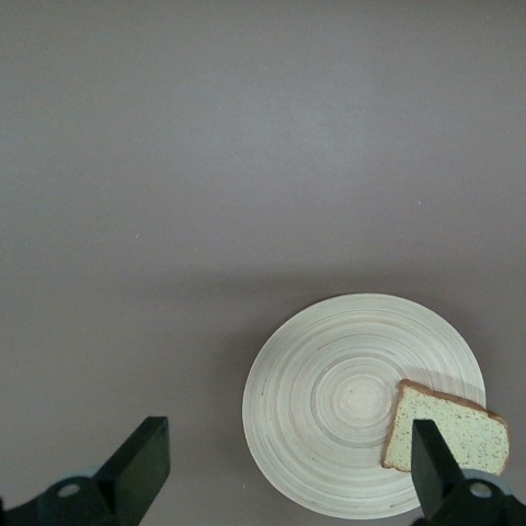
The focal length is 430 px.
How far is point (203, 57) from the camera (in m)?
0.48
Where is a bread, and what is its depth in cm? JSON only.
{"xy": [475, 433], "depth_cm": 50.8}
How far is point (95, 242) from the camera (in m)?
0.51
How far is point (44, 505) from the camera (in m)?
0.10
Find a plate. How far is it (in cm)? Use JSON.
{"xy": [319, 399], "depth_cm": 54.3}
